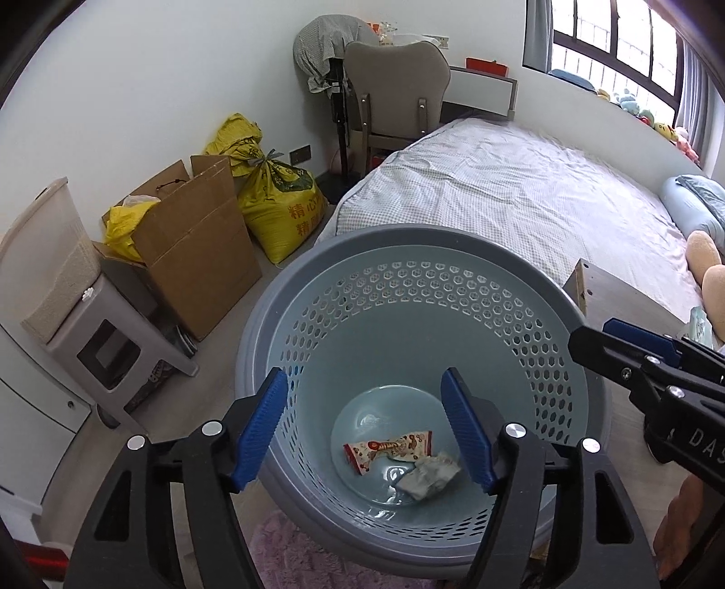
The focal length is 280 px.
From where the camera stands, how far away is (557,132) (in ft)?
3.525

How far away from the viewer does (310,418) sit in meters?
0.246

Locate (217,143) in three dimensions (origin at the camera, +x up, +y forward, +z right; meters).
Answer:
(0.648, 0.841, -0.572)

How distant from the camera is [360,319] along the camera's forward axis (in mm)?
288

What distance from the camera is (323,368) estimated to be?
10.91 inches

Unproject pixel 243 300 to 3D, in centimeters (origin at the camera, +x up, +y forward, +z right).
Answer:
(3.7, 106.1, -48.9)

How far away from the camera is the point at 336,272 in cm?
23.1

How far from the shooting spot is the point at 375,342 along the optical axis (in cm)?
31.7

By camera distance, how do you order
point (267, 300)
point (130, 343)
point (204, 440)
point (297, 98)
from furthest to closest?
point (297, 98), point (130, 343), point (267, 300), point (204, 440)

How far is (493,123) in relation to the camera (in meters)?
1.016

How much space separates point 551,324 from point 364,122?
49.69 inches

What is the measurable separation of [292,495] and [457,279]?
237mm

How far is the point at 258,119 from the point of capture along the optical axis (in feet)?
3.267

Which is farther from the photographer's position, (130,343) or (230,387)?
(230,387)

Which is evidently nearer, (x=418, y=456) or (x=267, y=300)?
(x=267, y=300)

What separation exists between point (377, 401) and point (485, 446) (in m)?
0.293

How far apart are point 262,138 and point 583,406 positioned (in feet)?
4.713

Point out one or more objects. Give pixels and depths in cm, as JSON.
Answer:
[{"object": "bed", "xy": [521, 200], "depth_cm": 51.9}]
